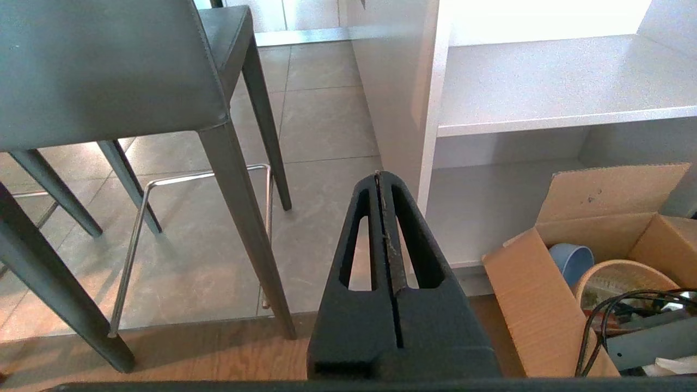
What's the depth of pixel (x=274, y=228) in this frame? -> The range from the camera to pixel (x=274, y=228) is 97.2 centimeters.
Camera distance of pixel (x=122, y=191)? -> From where the picture was taken, pixel (x=122, y=191) is about 111.6 centimeters away.
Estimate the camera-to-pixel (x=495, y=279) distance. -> Seen from the camera, pixel (x=495, y=279) lies at a depth of 63.8 centimeters.
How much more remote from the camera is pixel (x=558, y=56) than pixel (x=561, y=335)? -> Compared with pixel (x=561, y=335), pixel (x=558, y=56) is farther from the lens by 13.9 centimeters.
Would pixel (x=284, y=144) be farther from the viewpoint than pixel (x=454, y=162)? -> Yes.
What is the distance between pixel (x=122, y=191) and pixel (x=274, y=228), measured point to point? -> The Euclidean distance from pixel (x=122, y=191) to pixel (x=274, y=228) measures 55.5 centimeters.
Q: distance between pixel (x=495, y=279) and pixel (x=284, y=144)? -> In the real scene, pixel (x=495, y=279) and pixel (x=284, y=144) are separated by 87.3 centimeters, point to point.
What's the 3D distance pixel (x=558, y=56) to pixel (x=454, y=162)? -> A string stretched from pixel (x=558, y=56) to pixel (x=454, y=162) would measure 34.0 centimeters.
